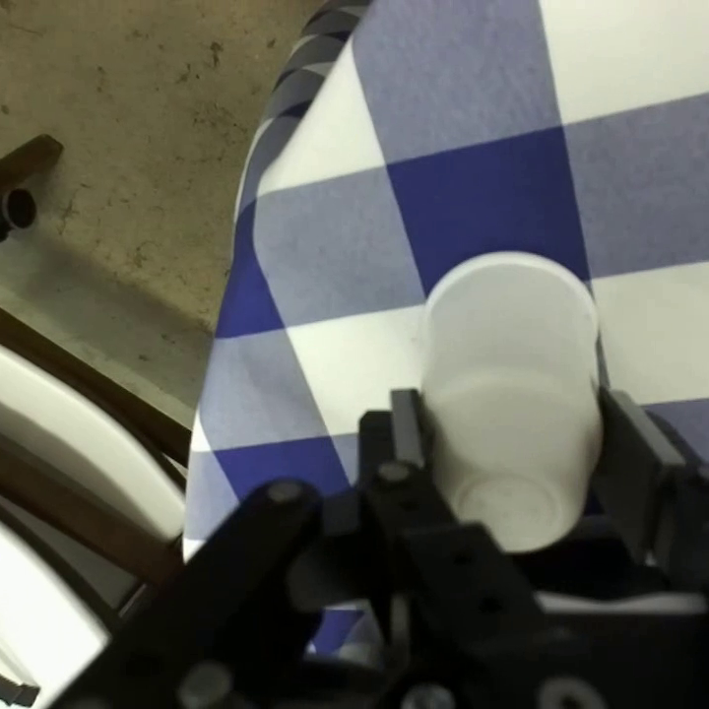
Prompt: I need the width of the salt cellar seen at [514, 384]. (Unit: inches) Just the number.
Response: 1.5

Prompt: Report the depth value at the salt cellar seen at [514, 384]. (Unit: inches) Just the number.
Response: 6.1

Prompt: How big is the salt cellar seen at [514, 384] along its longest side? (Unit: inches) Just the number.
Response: 3.0

